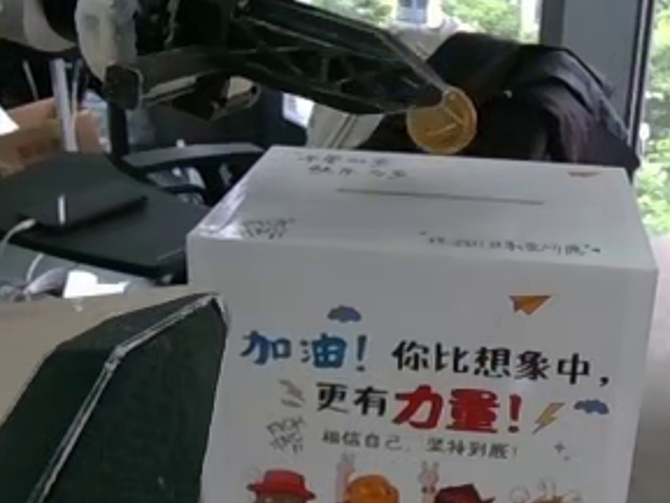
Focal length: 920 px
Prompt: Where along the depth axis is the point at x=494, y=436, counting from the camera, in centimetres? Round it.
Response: 33 centimetres.

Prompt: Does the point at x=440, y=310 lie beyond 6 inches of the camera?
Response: Yes.

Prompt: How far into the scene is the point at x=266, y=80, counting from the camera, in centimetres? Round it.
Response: 34 centimetres.

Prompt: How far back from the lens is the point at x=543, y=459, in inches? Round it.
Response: 13 inches.

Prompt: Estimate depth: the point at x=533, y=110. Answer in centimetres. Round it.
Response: 101 centimetres.

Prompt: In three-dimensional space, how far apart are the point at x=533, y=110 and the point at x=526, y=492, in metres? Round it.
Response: 0.73 metres.

